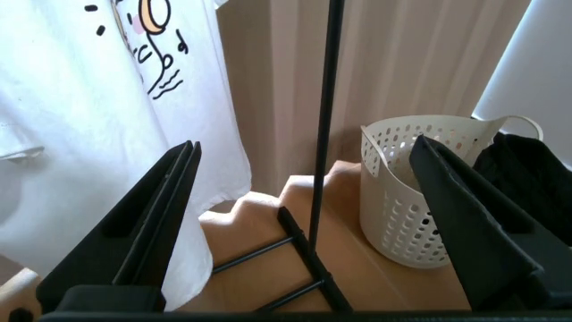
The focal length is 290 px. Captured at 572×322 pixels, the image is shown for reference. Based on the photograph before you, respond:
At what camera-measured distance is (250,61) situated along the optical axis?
735 mm

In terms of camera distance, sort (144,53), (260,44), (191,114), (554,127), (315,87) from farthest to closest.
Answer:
1. (554,127)
2. (315,87)
3. (260,44)
4. (191,114)
5. (144,53)

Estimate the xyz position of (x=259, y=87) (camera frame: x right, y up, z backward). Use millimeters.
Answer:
(-63, 198, -781)

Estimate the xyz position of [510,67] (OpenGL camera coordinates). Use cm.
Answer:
(92.0, 37.8, -116.4)

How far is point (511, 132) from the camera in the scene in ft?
2.65

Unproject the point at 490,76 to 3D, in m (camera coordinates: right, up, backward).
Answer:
(0.873, 0.356, -1.214)

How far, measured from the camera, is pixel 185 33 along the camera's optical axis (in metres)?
0.41

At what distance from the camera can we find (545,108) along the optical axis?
1.10 metres

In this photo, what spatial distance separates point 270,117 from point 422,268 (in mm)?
636

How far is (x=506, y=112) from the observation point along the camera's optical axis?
4.029ft

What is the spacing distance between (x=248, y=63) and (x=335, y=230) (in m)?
0.60

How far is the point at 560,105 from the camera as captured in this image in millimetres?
1060

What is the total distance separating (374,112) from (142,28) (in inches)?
33.35

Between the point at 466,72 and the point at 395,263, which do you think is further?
the point at 466,72

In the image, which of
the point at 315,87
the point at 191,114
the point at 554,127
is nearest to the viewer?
the point at 191,114

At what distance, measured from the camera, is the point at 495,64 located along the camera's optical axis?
1183 mm

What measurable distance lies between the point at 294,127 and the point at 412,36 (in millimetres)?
463

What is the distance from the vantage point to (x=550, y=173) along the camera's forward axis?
0.64 meters

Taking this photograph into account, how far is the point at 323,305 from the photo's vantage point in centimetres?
78.6

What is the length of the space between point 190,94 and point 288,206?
2.259 feet

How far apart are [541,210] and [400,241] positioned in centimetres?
31.5

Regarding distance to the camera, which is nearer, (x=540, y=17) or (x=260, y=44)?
(x=260, y=44)
